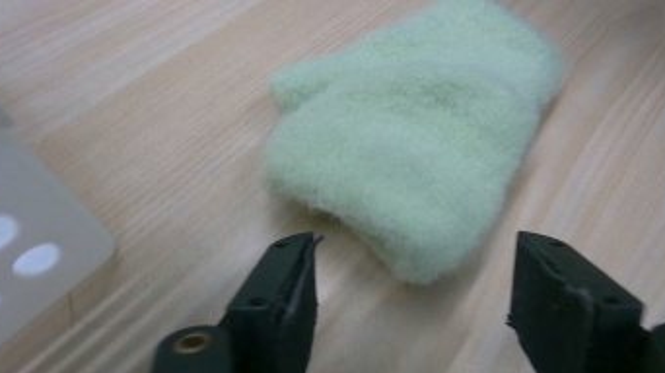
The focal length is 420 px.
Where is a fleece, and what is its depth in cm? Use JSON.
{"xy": [401, 136], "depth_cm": 12.1}
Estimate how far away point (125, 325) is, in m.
0.12
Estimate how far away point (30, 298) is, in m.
0.10
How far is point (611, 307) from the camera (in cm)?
6.7
